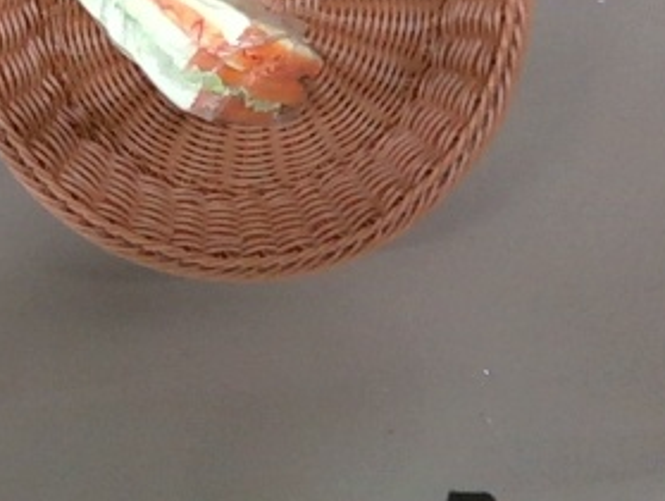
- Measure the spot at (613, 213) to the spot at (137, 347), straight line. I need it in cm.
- roughly 30.4 cm
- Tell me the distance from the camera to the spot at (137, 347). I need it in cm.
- roughly 57.9 cm
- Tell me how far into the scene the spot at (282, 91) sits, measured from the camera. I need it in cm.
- roughly 44.7 cm
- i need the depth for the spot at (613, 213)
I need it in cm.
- roughly 57.4 cm
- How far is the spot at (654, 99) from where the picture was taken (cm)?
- roughly 55.0 cm
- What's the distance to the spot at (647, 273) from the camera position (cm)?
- roughly 59.0 cm
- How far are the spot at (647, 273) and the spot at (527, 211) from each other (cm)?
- roughly 8.8 cm
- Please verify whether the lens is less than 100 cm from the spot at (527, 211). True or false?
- true
